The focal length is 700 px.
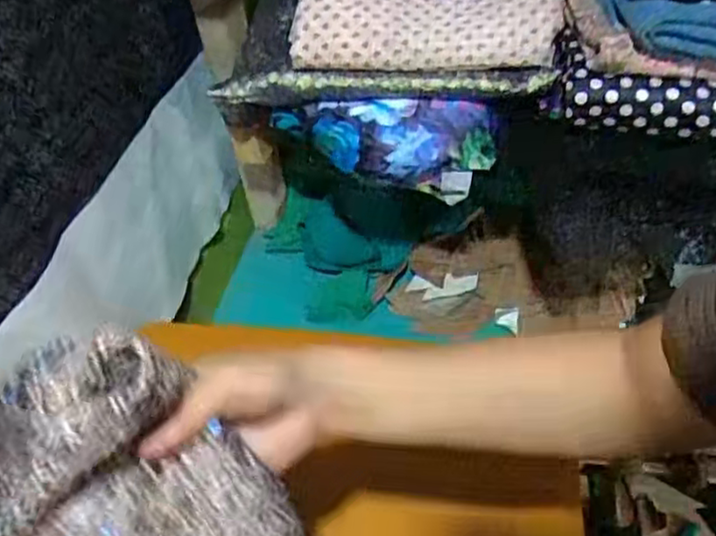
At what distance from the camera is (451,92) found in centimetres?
65.6

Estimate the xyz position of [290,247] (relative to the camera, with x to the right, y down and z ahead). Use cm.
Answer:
(-9.0, -2.8, 93.6)

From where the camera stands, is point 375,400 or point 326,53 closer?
point 375,400

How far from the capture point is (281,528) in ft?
1.270

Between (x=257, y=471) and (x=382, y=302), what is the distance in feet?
1.721

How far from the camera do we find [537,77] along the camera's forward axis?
0.632 meters

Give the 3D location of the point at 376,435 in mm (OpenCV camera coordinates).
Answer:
(11, 94, 402)

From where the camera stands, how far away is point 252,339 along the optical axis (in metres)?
0.745

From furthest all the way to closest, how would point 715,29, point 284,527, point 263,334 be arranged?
1. point 263,334
2. point 715,29
3. point 284,527

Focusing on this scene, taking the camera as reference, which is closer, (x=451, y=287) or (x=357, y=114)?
(x=357, y=114)

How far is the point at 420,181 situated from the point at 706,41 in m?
0.276

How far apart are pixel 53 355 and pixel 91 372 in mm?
18

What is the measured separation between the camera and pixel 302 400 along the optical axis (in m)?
0.383

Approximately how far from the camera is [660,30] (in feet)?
1.769

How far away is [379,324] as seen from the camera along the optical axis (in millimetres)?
878

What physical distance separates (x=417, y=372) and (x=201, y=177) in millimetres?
621

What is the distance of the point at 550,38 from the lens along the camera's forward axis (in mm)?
621

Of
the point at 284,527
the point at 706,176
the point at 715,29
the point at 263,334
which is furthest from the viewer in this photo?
the point at 263,334

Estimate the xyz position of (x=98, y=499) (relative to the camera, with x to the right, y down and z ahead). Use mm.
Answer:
(-119, 106, 329)

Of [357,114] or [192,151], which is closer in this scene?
[357,114]

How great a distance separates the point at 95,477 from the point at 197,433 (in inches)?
2.01

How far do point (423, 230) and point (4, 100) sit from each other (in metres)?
0.551

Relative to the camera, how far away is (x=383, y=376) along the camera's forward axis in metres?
0.397
